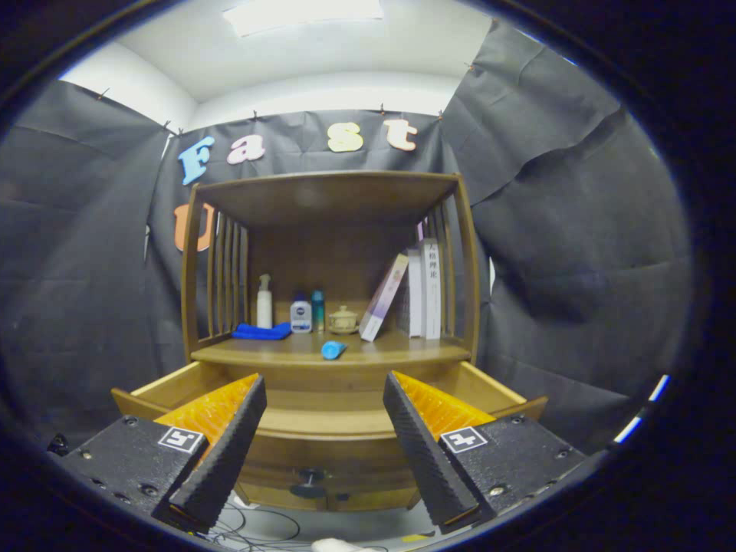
Could you estimate how far the blue cloth at (261, 331) is from the camera?
A. 282 millimetres
B. 569 millimetres
C. 2310 millimetres
D. 1146 millimetres
B
Let me check the distance from point (432, 227) to the wooden cabinet at (326, 199).
A. 275 millimetres
B. 857 millimetres
C. 485 millimetres
D. 156 millimetres
A
Determine the additional camera distance of point (205, 156) over point (504, 179).
A. 344 millimetres
B. 553 millimetres
C. 214 millimetres
C
